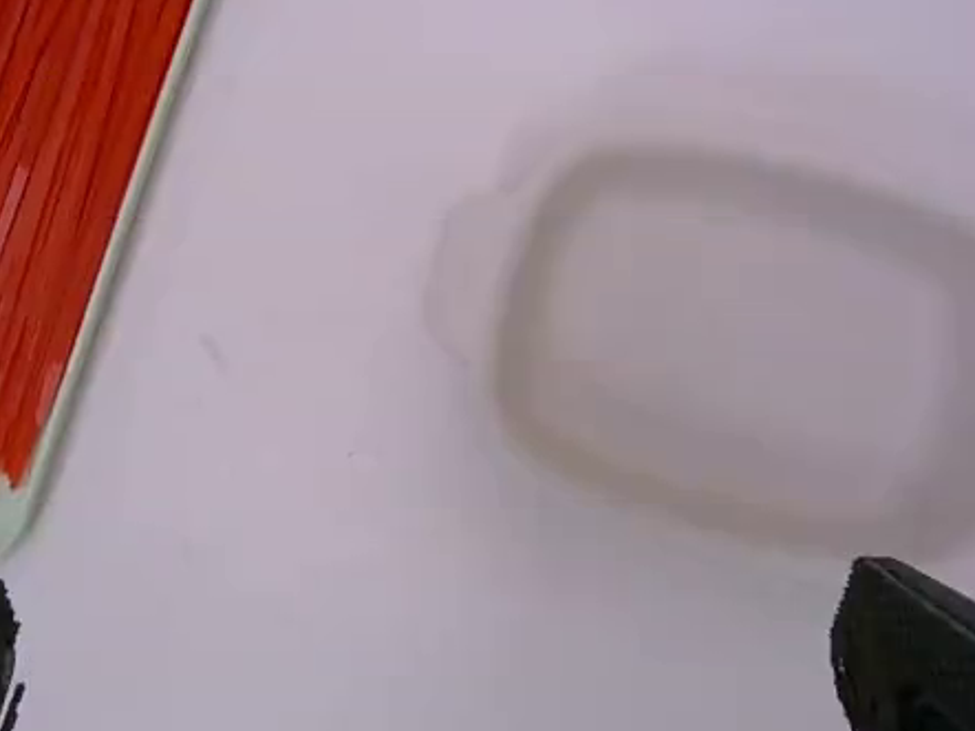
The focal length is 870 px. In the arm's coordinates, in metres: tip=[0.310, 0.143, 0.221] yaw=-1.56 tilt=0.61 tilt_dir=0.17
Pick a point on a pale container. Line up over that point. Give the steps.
Pale container: at (751, 345)
Going straight down, the gripper lands at: (502, 476)
Gap right in the image ≈ 0.099 m
Gap up in the image ≈ 0.050 m
Image right, in the arm's axes = (cos(yaw), sin(yaw)) = (cos(-1.56), sin(-1.56)) = (0.011, -1.000)
Image up, in the arm's axes = (-sin(yaw), cos(yaw)) = (1.000, 0.011)
Move = gap right × image right + gap up × image up = 0.099 × (0.011, -1.000) + 0.050 × (1.000, 0.011) = (0.051, -0.098) m
Target = tip + move = (0.310, 0.143) + (0.051, -0.098) = (0.361, 0.045) m
Length of the move = √(0.051² + (-0.098)²) = 0.110 m
Already lined up (within 0.02 m)? 0.110 ≥ 0.02, so no
